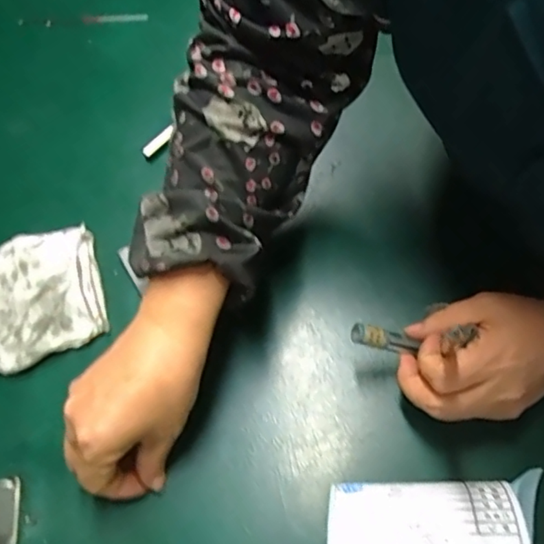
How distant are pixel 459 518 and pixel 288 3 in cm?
27.8

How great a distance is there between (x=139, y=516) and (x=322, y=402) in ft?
0.439

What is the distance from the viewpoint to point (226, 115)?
0.312 metres

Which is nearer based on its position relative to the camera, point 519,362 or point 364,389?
point 519,362

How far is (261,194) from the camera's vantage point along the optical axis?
0.332m

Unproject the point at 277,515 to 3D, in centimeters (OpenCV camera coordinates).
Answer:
(0.4, 15.2, 34.4)

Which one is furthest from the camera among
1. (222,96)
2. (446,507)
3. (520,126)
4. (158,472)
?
(158,472)

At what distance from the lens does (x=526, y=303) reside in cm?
33.0

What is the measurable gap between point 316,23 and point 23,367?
301mm

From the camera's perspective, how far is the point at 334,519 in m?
0.290

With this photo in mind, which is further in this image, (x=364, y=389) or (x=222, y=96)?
(x=364, y=389)

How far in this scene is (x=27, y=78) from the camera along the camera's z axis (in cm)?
57.9

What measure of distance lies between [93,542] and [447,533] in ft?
0.700

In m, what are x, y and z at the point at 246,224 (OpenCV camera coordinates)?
(-0.014, -0.028, 0.327)

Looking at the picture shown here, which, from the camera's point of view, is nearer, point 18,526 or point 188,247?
point 188,247

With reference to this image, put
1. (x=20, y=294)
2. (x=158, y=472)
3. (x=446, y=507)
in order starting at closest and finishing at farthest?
(x=446, y=507), (x=158, y=472), (x=20, y=294)

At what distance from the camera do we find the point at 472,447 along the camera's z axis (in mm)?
347

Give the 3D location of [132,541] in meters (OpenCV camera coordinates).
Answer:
(-0.085, 0.165, 0.345)

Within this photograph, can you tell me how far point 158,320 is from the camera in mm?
319

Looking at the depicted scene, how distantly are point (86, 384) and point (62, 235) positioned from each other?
0.163 meters

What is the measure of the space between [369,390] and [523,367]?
0.103 m

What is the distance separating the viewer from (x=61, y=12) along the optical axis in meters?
0.603

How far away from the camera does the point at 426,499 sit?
0.966 feet
